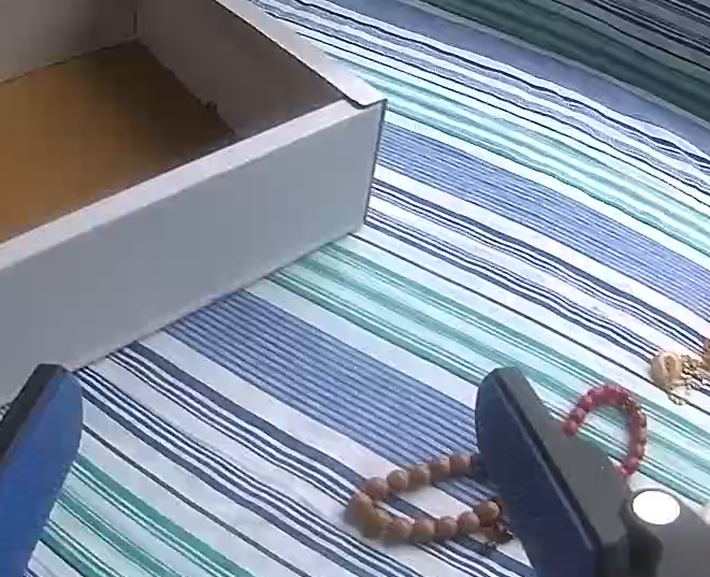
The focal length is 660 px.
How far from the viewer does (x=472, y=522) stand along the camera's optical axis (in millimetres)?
310

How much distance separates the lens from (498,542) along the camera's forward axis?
31.1cm

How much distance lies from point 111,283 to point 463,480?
206 millimetres

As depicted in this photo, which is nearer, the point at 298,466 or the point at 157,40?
the point at 298,466

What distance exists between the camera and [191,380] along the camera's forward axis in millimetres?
350

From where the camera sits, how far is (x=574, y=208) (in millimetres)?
475

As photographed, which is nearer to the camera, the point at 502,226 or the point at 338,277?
the point at 338,277

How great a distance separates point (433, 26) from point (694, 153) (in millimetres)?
289

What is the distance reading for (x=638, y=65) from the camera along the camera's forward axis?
59.3cm

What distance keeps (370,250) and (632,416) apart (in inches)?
7.74

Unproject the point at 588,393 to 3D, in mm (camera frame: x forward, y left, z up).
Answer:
(366, -136, -64)

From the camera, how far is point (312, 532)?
0.305 meters

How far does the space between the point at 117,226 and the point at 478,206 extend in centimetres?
26.6

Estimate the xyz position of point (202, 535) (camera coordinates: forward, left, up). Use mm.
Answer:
(296, 69, -120)

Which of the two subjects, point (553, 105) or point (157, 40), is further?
point (553, 105)

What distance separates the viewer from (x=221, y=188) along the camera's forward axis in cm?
32.0

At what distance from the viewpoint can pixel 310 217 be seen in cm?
38.9
